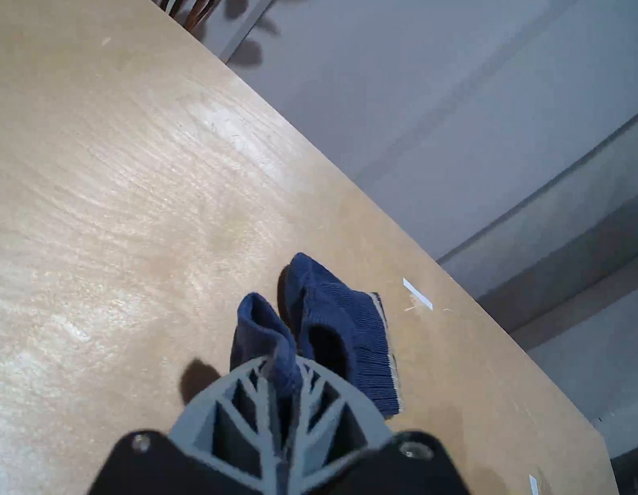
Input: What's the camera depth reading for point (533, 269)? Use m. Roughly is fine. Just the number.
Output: 2.0
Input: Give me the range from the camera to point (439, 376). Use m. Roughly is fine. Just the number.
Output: 0.3
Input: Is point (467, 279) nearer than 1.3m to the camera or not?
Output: No.
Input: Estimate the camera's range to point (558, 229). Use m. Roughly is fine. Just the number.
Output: 1.9
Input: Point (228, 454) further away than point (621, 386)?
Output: No.
